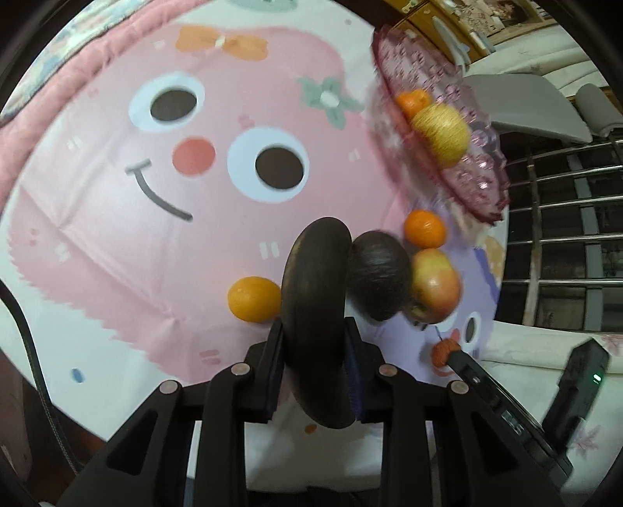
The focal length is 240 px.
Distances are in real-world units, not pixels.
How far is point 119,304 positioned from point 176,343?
0.171 feet

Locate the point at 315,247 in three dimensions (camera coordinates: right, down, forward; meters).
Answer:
(0.003, -0.008, 0.106)

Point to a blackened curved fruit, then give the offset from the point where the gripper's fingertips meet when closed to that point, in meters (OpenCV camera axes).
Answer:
(311, 281), offset (0.001, -0.028, -0.029)

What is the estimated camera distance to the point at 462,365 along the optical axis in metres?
0.17

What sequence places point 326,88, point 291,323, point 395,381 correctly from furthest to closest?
point 326,88
point 291,323
point 395,381

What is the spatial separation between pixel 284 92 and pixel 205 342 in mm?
228

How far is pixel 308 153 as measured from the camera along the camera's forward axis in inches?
7.67

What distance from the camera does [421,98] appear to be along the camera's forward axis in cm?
23.5

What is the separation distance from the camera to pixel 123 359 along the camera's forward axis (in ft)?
0.42

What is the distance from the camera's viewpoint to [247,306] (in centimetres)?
15.2

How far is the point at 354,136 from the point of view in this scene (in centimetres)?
21.7

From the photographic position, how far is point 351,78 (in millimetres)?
222

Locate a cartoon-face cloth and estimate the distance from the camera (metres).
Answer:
(117,234), 0.130 metres

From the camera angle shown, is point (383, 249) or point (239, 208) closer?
point (383, 249)

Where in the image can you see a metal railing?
[567,239]

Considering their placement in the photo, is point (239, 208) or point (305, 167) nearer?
point (239, 208)

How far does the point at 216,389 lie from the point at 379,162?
244mm

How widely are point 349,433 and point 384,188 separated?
0.857ft

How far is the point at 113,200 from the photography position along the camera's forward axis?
127 mm

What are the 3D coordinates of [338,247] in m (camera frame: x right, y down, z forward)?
(0.013, -0.008, 0.110)
